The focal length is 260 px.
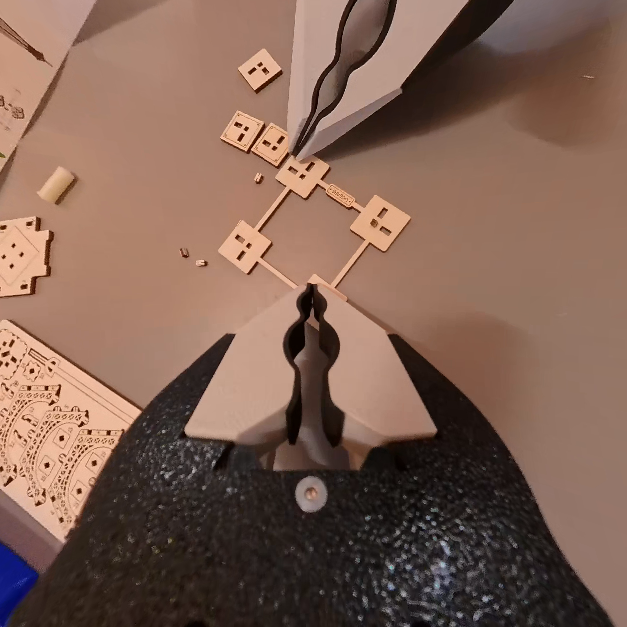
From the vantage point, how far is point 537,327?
137 millimetres

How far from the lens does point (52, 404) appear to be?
172mm

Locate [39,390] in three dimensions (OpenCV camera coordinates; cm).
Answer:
(-18.2, 5.1, 17.5)

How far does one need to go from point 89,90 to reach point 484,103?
0.28 m

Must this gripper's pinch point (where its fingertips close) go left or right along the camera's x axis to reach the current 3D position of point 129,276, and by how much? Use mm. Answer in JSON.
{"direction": "left", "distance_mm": 124}

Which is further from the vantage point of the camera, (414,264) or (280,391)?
(414,264)

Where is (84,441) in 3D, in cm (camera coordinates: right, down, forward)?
(-14.4, 8.0, 16.5)

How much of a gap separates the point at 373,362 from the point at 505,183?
0.14 meters

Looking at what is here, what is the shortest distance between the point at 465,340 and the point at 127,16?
1.113 feet

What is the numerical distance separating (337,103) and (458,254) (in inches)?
4.04

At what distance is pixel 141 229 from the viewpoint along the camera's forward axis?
181 mm

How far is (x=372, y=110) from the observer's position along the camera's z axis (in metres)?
0.14

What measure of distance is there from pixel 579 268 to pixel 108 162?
1.001 ft

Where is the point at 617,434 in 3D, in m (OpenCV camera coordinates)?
(0.146, 0.058, 0.126)

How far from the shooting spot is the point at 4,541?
6.61 inches

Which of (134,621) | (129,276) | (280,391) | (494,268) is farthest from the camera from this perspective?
(129,276)

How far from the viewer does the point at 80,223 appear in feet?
0.62

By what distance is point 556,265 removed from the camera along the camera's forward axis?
139mm

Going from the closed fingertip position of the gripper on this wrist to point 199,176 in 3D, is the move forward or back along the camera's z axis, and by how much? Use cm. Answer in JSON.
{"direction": "forward", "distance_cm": 2.6}

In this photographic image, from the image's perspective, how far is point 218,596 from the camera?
39 millimetres

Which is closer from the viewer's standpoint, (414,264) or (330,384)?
(330,384)

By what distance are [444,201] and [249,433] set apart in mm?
158

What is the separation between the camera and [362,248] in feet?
0.50

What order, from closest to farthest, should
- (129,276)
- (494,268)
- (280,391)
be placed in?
1. (280,391)
2. (494,268)
3. (129,276)

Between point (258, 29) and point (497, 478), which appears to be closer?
point (497, 478)

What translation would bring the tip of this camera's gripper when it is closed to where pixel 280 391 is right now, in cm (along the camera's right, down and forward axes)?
(-1.0, 3.7, -7.8)

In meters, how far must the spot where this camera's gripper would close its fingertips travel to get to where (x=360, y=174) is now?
0.08
